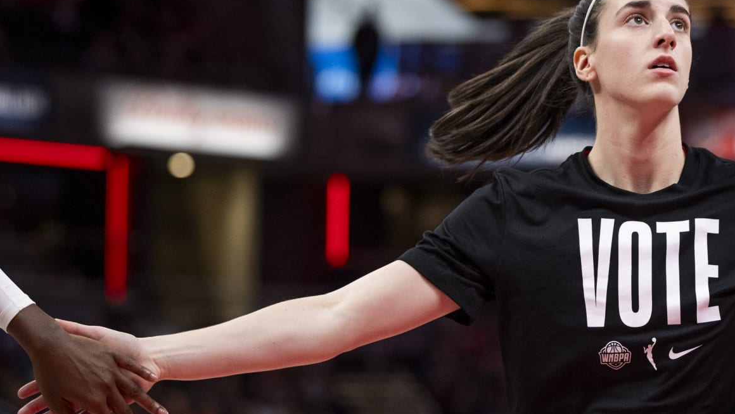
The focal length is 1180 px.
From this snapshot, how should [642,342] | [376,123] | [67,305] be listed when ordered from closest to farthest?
[642,342] → [67,305] → [376,123]

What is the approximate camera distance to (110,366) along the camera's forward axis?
2689mm

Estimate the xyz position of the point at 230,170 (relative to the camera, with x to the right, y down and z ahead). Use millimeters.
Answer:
(-2359, -621, 20464)

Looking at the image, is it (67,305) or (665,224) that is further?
(67,305)

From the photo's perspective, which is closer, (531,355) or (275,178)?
(531,355)

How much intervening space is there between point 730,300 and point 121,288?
654 inches

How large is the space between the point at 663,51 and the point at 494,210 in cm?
50

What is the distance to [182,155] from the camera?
18198 mm

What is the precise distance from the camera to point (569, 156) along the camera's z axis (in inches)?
110

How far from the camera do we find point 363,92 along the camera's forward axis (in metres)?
19.1

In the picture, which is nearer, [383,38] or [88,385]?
[88,385]

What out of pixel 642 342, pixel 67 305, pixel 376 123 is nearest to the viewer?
pixel 642 342

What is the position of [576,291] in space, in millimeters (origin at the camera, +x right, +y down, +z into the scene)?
(434, 177, 2449)

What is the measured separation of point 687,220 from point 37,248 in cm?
1533

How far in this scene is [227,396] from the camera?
565 inches

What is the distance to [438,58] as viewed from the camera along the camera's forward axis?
2002 centimetres

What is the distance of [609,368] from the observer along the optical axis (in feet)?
7.83

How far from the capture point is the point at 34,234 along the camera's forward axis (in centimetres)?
1761

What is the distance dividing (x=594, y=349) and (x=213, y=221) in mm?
18489

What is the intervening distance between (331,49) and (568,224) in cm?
1820

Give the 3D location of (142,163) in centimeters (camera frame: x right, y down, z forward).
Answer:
(-365, -70, 1930)

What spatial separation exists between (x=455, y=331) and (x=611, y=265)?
15841 millimetres

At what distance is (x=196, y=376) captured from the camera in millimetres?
2606
